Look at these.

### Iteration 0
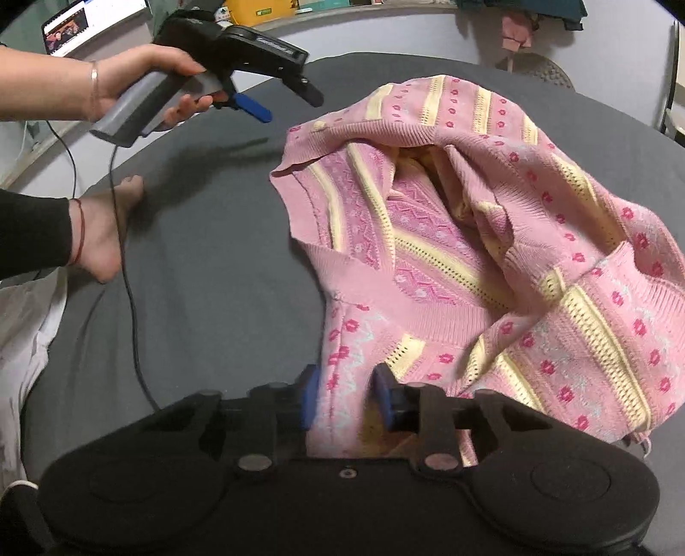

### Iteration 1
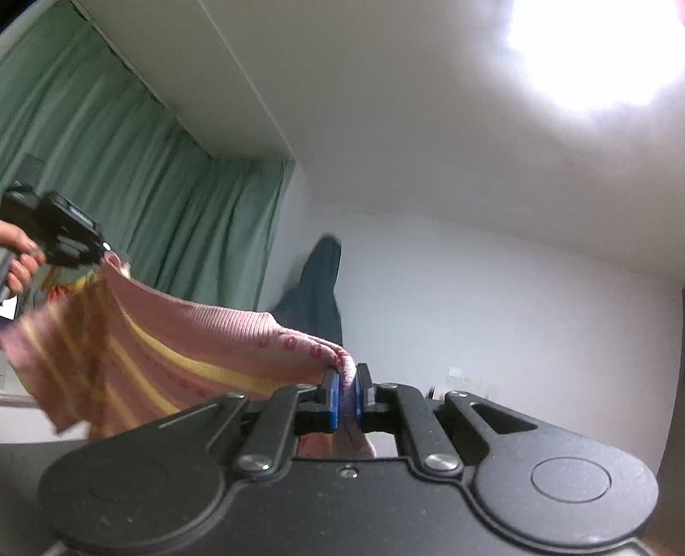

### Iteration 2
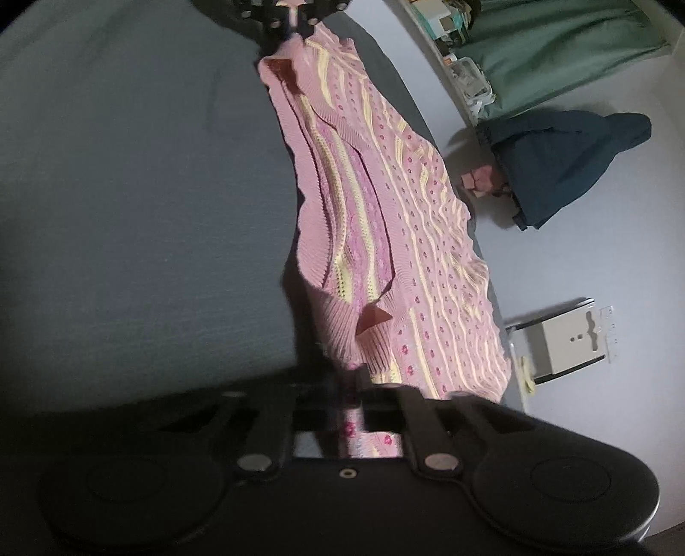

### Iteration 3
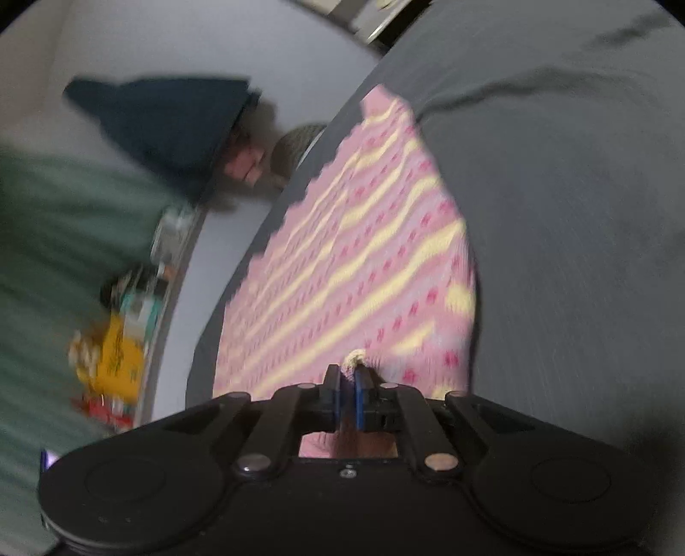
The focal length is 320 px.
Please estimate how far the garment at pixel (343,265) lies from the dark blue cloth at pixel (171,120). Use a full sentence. As the crow flies, the garment at pixel (343,265) to the dark blue cloth at pixel (171,120) is 118.6cm.
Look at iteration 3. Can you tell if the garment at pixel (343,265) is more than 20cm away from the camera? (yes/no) Yes
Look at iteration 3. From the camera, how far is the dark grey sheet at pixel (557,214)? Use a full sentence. The range from the camera to the dark grey sheet at pixel (557,214) is 13.5cm.
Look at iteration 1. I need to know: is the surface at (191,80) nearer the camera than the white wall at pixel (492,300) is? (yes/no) Yes
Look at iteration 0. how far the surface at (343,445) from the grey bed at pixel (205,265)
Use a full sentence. A straight line from the surface at (343,445) to the grey bed at pixel (205,265) would be 17.3cm long.
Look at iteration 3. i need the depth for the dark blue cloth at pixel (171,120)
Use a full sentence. The camera sees the dark blue cloth at pixel (171,120) at a depth of 98.0cm.
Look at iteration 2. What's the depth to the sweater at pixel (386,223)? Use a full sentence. From where the picture was taken, the sweater at pixel (386,223) is about 28.0cm away.
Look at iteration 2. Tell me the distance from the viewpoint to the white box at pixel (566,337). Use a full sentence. The z-distance from the camera to the white box at pixel (566,337) is 139.1cm.
